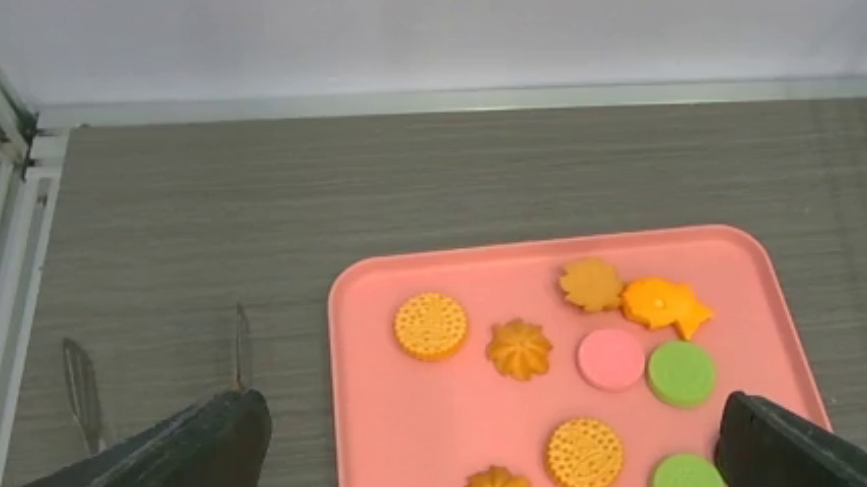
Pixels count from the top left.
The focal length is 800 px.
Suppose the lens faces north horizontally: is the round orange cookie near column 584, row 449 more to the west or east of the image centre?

East.

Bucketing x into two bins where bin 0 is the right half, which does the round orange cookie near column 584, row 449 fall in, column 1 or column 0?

Column 0.

